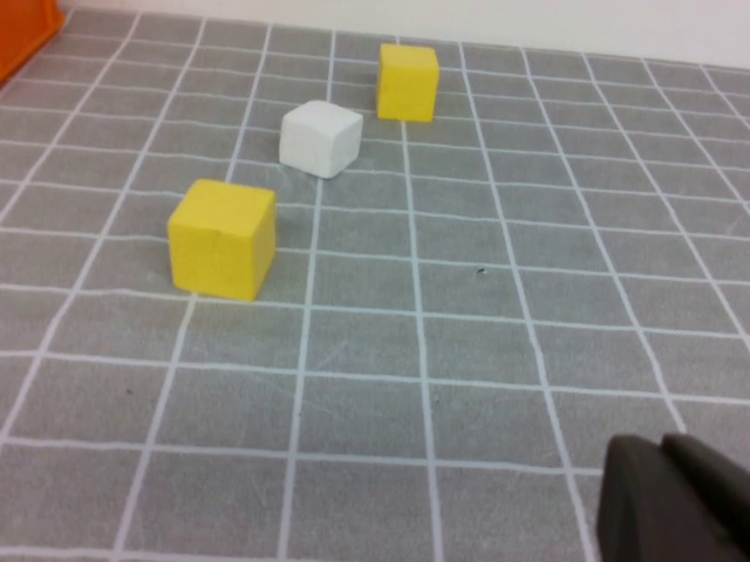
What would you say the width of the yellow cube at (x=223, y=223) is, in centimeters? approximately 4.8 centimeters
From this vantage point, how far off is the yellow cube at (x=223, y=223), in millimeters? approximately 284 millimeters
